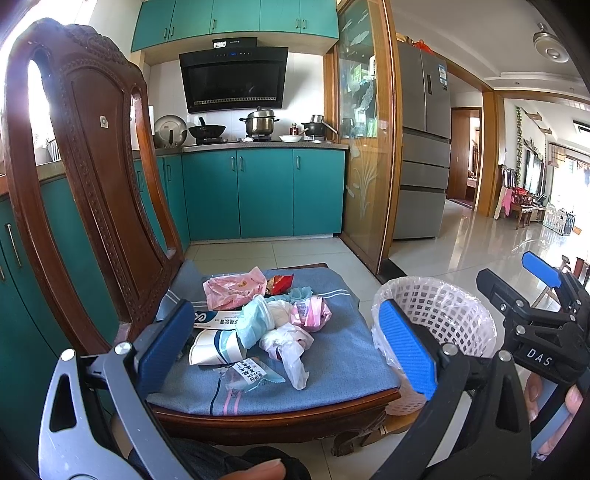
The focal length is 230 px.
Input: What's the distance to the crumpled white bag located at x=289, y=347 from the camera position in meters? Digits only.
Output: 0.31
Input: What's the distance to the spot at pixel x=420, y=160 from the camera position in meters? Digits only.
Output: 1.60
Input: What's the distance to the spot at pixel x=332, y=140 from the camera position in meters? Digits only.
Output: 1.91
